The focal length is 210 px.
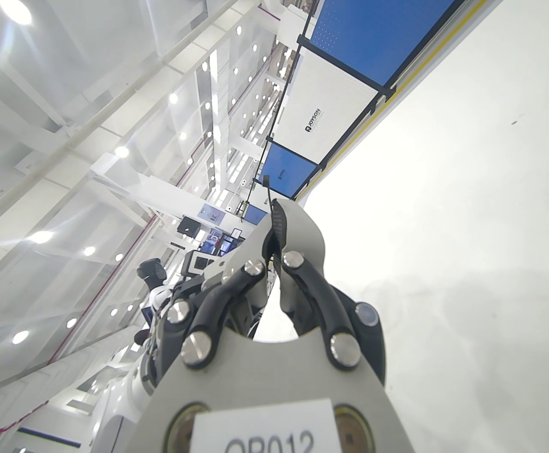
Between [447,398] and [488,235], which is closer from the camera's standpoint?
[447,398]

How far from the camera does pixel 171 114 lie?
4637 mm

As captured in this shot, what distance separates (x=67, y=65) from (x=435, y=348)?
526.1cm

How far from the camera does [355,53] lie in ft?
5.942

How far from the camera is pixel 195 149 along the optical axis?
6.042 m

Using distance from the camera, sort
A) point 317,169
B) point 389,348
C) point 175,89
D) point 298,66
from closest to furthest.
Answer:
point 389,348 < point 298,66 < point 317,169 < point 175,89

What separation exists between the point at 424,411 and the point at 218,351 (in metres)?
0.161

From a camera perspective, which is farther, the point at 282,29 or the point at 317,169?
the point at 282,29

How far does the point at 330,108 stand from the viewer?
7.624ft

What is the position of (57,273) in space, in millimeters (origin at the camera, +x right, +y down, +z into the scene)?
(-4486, 1175, 3810)

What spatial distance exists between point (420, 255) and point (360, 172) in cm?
25.0

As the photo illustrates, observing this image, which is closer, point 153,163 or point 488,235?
point 488,235

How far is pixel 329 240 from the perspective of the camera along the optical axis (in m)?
0.392

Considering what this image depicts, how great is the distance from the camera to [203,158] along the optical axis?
20.395 ft

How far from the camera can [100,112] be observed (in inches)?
143.92

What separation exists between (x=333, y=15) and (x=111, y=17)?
13.491 ft

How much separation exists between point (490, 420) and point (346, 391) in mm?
122

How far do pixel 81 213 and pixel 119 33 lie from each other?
351.6 cm

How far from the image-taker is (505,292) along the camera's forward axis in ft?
0.395

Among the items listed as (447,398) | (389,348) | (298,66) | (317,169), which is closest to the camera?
(447,398)

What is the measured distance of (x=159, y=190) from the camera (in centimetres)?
426.4

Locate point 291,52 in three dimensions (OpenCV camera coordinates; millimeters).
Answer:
(408, -5184, 6100)

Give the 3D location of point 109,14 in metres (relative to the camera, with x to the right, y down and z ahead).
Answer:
(-2.903, -3.445, 3.226)
